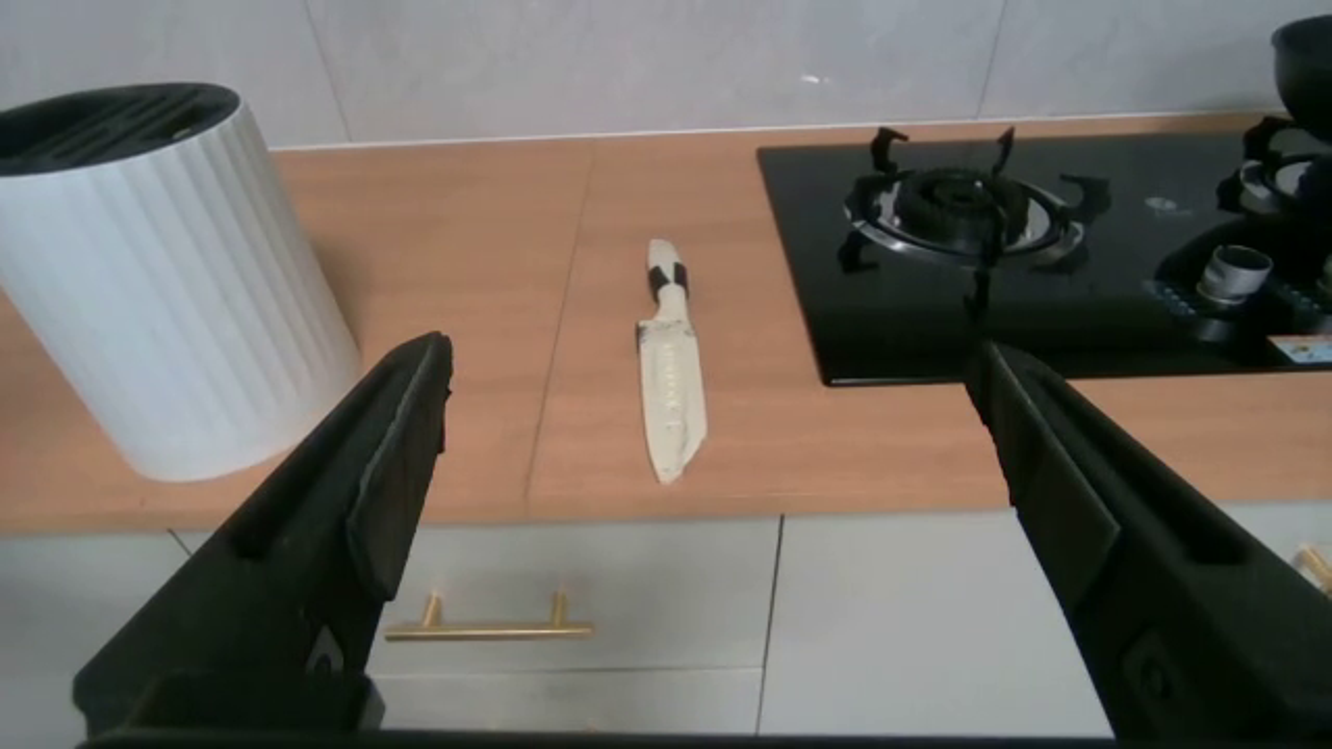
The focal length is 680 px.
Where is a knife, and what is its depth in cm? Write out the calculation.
Location: (671, 385)
Edges: (639, 364), (697, 358)
Span in pixels = √((697 - 639)² + (364 - 358)²) = 58 px
Real span ≈ 4.1 cm
Depth = focal length · real span / span in pixels = 680 · 4.1 / 58 = 48.1 cm
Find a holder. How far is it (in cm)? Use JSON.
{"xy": [171, 281], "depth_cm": 34.1}
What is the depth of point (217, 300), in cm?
36.2
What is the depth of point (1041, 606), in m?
0.521
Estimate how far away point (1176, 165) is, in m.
0.731
